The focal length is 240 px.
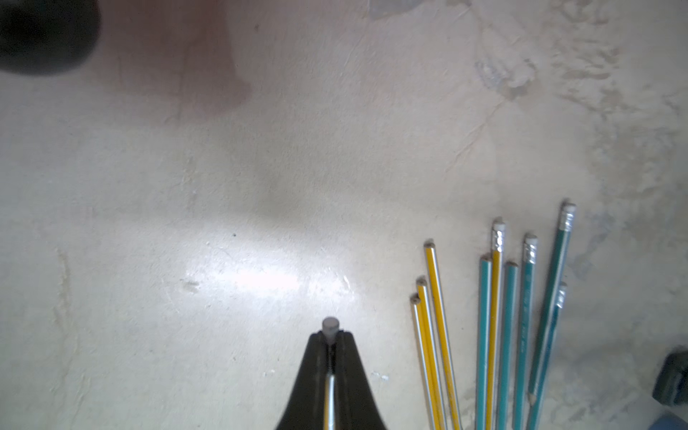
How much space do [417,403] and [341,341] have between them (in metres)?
0.166

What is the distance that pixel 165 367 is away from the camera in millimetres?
149

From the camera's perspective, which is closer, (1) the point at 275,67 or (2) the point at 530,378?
(1) the point at 275,67

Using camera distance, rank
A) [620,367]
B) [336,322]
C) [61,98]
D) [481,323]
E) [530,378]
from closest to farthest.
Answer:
[336,322] → [61,98] → [481,323] → [530,378] → [620,367]

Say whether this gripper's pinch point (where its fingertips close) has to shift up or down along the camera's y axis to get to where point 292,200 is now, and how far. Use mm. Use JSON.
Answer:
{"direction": "up", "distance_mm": 56}

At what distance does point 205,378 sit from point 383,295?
0.127 meters

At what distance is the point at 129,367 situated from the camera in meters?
0.144

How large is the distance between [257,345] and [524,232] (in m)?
0.207

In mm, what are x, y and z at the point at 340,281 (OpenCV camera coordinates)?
(4, 45, 159)

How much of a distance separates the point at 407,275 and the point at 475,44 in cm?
14.2

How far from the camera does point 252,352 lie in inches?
6.22

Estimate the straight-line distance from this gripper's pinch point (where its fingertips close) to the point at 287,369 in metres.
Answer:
0.093

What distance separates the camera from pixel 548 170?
0.573 feet

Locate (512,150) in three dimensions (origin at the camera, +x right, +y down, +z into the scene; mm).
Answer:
(122, -38, 165)

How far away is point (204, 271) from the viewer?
0.463ft

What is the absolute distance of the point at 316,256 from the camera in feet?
0.501

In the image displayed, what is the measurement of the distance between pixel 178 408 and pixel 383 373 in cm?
14.1

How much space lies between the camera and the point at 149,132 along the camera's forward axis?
0.398 ft

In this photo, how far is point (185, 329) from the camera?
0.146 m

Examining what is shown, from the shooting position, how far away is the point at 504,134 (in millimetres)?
161

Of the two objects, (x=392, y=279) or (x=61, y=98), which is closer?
(x=61, y=98)

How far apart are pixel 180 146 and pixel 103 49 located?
0.161ft

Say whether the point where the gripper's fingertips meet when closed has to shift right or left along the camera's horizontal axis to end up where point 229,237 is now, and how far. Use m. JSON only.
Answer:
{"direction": "left", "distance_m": 0.061}

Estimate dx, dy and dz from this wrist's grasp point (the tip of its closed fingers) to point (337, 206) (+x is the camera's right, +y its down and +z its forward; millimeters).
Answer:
(2, -52, 53)

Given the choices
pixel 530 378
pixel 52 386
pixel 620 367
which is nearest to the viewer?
pixel 52 386

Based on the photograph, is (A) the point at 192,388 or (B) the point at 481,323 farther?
(B) the point at 481,323

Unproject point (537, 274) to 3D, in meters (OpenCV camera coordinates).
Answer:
(0.164, 0.049, 0.194)
